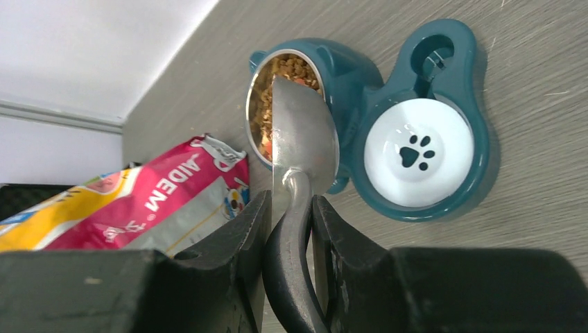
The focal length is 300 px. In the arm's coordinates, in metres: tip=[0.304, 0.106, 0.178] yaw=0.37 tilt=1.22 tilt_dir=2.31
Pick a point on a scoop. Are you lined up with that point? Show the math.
Scoop: at (305, 142)
Spot straight below the gripper: (289, 201)
Offset right in the image ≈ 0.000 m
Offset up in the image ≈ 0.033 m
Image right, in the arm's axes = (cos(yaw), sin(yaw)) = (cos(0.37), sin(0.37)) = (0.932, 0.362)
Image up, in the arm's axes = (-sin(yaw), cos(yaw)) = (-0.362, 0.932)
Move = offset right * image right + offset up * image up = 0.000 * (0.932, 0.362) + 0.033 * (-0.362, 0.932) = (-0.012, 0.031) m
Goal = tip + move = (0.304, 0.106) + (-0.012, 0.031) = (0.292, 0.137) m
Distance to move = sqrt((-0.012)^2 + 0.031^2) = 0.033 m
Lined up (within 0.02 m)? 0.033 >= 0.02, so no
